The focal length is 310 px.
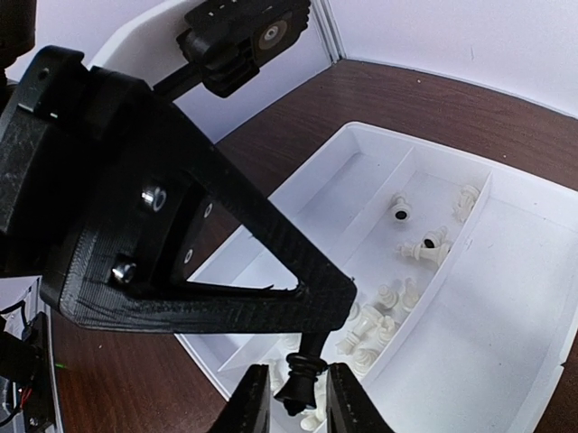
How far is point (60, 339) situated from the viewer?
31.7 cm

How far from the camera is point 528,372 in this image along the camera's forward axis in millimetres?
142

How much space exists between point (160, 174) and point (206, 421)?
221 millimetres

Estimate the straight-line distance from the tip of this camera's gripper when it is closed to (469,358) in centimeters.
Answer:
14.5

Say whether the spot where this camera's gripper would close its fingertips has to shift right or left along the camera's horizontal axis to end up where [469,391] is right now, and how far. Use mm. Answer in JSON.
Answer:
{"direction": "right", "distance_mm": 113}

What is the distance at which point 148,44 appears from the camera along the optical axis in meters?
0.089

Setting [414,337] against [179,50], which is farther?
[414,337]

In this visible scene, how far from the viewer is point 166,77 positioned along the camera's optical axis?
10.3 centimetres

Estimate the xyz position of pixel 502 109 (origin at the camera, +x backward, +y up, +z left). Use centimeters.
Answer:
(-31.4, 13.5, -26.8)

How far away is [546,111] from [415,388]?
14.42 inches

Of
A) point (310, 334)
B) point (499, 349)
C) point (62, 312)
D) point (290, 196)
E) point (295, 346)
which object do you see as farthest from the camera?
point (290, 196)

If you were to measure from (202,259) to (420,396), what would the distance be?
25.1cm

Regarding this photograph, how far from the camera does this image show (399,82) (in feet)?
1.401

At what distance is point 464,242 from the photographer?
8.44 inches

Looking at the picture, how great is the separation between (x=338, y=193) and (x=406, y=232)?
0.088 meters

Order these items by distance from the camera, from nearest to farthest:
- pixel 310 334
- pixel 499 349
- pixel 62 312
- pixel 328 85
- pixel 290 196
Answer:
pixel 62 312
pixel 310 334
pixel 499 349
pixel 290 196
pixel 328 85

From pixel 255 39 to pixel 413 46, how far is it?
1.528 ft

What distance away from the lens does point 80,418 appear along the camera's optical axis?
0.227m

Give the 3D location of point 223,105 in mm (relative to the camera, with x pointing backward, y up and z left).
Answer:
(-501, 190, 122)

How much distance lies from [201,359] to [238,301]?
0.513 ft

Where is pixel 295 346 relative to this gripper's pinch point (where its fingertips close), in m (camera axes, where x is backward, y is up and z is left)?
(-0.125, -0.045, 0.000)

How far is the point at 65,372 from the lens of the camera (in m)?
0.277

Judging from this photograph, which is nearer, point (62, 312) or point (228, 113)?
point (62, 312)

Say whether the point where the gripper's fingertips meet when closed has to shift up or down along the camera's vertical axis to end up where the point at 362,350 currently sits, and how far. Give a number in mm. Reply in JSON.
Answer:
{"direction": "down", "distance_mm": 42}

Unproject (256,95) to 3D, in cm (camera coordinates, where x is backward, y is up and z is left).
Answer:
(-53.6, 22.1, 6.8)

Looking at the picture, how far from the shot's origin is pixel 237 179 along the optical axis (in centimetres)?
8.1
